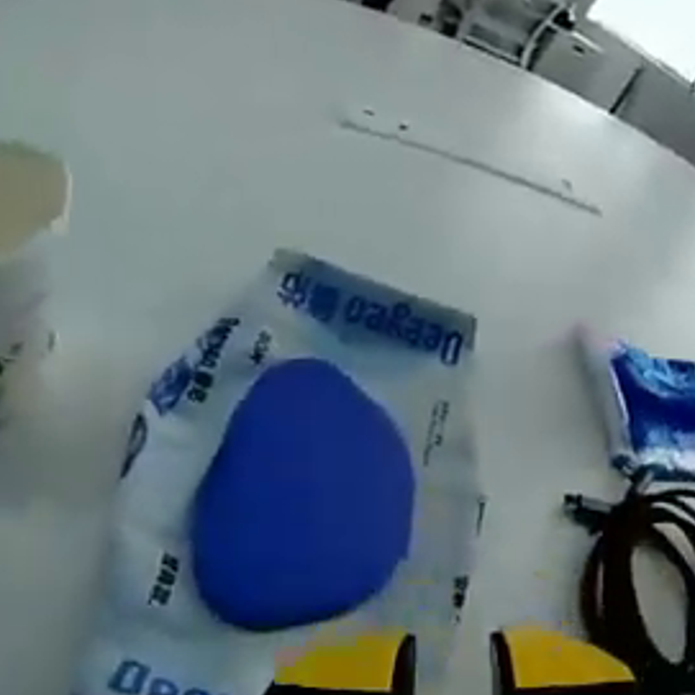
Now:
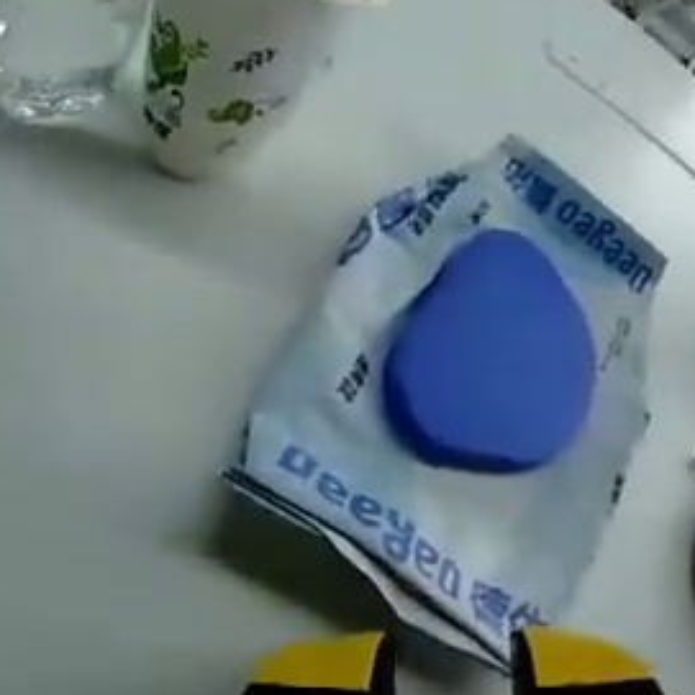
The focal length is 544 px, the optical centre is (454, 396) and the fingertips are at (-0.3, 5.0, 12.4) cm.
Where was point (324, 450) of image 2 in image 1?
[153, 655]
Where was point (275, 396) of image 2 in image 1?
[99, 621]
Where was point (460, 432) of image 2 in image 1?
[276, 596]
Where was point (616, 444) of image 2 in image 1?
[451, 544]
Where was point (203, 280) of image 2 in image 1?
[21, 522]
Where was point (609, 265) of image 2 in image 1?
[413, 347]
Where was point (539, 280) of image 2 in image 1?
[333, 399]
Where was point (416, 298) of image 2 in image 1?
[208, 473]
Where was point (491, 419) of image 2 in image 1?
[305, 571]
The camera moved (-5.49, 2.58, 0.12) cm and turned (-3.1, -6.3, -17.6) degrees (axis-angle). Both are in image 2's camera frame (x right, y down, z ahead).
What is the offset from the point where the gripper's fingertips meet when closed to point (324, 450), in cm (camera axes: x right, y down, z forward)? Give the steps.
In image 1: (153, 655)
Lens distortion: too large to triangulate
Estimated depth ≈ 13.3 cm
Right of the camera = (x - centre x) × depth / focal length = (324 - 454) × 13.3 / 544 = -3.2 cm
Down from the camera = (y - centre y) × depth / focal length = (450 - 396) × 13.3 / 544 = 1.3 cm
Offset = (right, down, depth) - fingertips = (-3.2, 1.3, 13.3) - (-0.3, 5.0, 12.4) = (-2.9, -3.7, 0.9) cm
Between the fingers? no
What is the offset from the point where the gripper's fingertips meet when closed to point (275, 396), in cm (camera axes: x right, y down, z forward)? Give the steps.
In image 1: (99, 621)
Lens distortion: too large to triangulate
Estimated depth ≈ 13.4 cm
Right of the camera ≈ -4.6 cm
Down from the camera ≈ 0.0 cm
Offset = (right, down, depth) - fingertips = (-4.6, 0.0, 13.4) - (-0.3, 5.0, 12.4) = (-4.3, -5.0, 1.0) cm
Between the fingers? no
